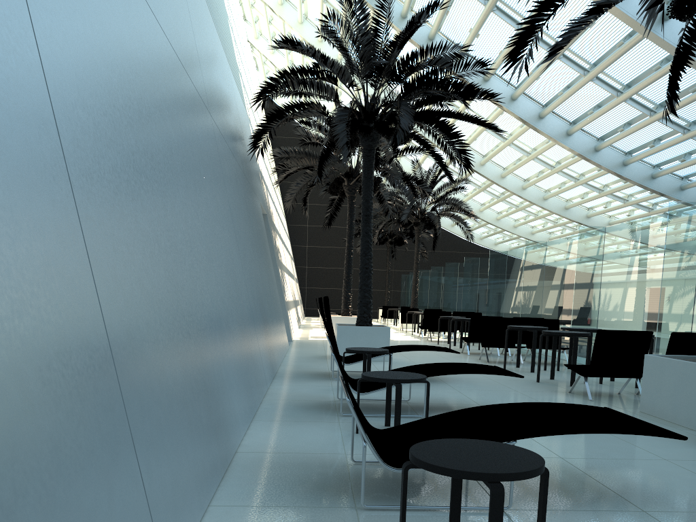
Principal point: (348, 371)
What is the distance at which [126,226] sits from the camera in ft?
8.81

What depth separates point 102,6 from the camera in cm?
301

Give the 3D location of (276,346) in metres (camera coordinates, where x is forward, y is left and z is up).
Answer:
(10.01, 1.20, 0.42)

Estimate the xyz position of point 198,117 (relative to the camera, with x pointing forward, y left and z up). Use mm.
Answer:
(5817, 1464, 2494)

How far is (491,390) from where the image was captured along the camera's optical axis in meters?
7.89

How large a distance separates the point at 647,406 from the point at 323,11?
61.7 feet

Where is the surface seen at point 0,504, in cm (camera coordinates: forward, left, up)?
(132, 78, -30)

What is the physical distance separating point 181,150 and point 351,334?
6.81 metres

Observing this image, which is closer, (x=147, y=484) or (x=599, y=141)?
(x=147, y=484)

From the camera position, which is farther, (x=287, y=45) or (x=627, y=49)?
(x=627, y=49)

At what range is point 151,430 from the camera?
249 centimetres

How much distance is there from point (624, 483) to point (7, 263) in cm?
372

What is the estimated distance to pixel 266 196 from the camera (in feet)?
54.8

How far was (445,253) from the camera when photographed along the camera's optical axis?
118ft

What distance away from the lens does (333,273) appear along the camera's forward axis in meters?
35.8

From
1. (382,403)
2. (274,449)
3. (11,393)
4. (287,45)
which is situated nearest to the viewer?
(11,393)

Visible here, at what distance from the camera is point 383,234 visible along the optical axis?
32105 millimetres

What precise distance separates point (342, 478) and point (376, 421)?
1885 millimetres

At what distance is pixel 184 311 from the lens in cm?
354

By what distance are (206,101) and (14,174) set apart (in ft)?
18.4

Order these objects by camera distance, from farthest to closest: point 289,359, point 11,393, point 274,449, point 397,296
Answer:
point 397,296, point 289,359, point 274,449, point 11,393

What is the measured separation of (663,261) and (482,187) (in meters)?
18.7

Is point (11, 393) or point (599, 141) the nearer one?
point (11, 393)
